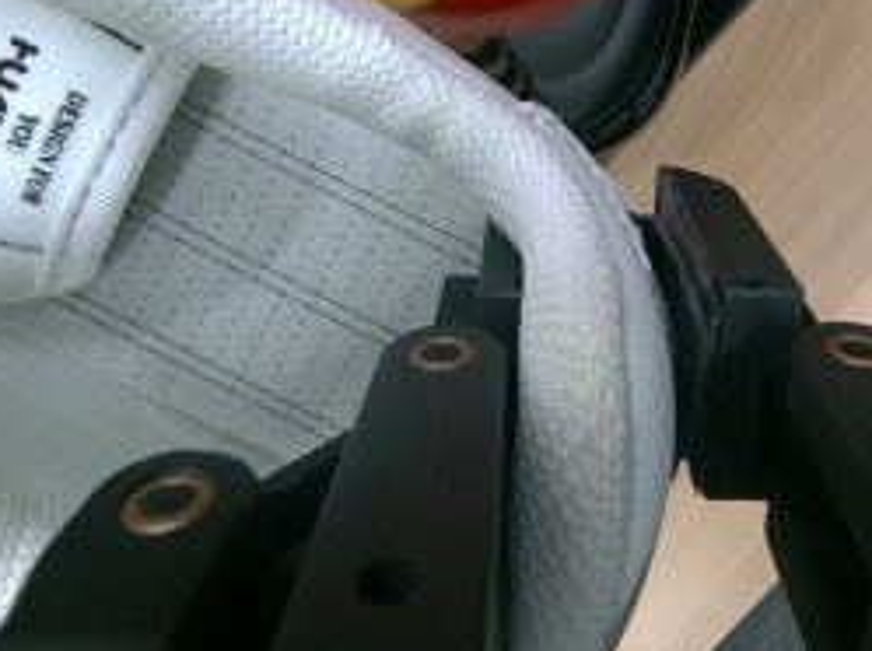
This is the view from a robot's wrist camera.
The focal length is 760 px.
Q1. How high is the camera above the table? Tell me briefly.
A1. It's 48.4 centimeters up.

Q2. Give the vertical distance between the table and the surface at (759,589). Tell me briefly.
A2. Its height is 0.0 centimeters.

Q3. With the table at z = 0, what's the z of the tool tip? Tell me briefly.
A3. I'd estimate 37.1 centimeters.

